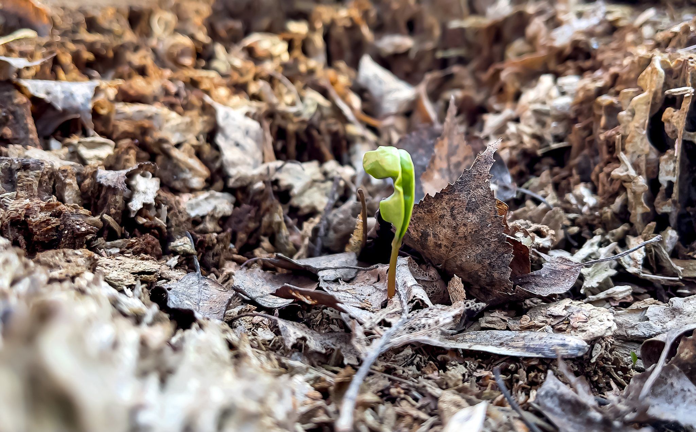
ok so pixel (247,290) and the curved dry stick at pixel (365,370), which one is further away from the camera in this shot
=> Pixel (247,290).
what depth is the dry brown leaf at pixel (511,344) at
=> 119 mm.
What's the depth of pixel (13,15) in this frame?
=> 187 mm.
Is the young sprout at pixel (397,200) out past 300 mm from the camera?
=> No.
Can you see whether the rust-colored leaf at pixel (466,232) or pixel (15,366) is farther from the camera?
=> The rust-colored leaf at pixel (466,232).
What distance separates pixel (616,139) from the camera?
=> 163 mm.
